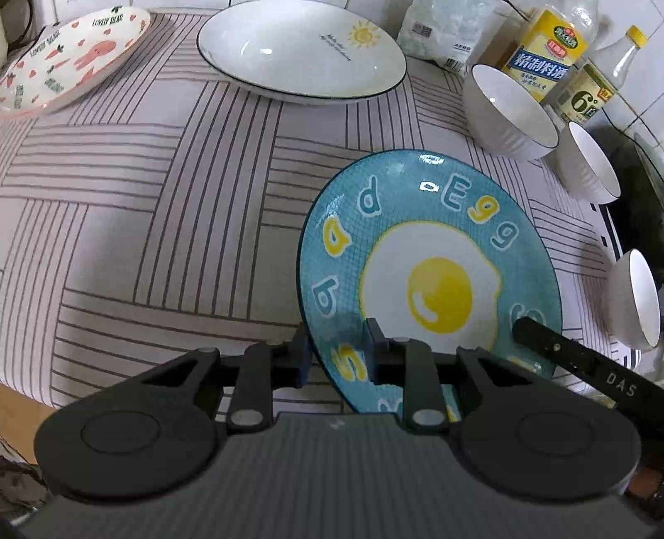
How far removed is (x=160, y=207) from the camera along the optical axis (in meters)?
0.183

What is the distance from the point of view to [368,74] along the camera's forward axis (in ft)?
0.885

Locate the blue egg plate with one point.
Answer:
(431,265)

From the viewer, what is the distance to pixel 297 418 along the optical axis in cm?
6.2

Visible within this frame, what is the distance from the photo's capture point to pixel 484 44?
12.81 inches

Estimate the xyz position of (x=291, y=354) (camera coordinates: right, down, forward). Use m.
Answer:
(-0.013, 0.032, 0.101)

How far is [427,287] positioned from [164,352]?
6.64 inches

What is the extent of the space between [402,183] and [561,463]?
0.192 metres

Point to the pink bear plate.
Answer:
(70,54)

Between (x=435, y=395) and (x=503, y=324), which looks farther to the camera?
(x=503, y=324)

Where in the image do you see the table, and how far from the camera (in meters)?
(145, 216), 0.178 meters

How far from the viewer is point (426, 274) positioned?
0.663 ft

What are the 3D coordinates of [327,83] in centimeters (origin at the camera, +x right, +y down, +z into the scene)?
(-0.4, -16.7, 26.1)

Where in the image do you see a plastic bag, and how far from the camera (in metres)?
(444, 29), 0.270 metres

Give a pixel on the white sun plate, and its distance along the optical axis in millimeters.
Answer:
(302, 54), 271 millimeters

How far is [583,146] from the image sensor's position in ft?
1.026

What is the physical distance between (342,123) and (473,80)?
0.442ft

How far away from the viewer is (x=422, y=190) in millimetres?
211

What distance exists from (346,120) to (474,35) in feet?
0.737

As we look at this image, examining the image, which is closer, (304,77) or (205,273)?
(205,273)

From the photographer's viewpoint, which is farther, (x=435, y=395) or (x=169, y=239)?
(x=169, y=239)

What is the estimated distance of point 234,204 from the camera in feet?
0.648
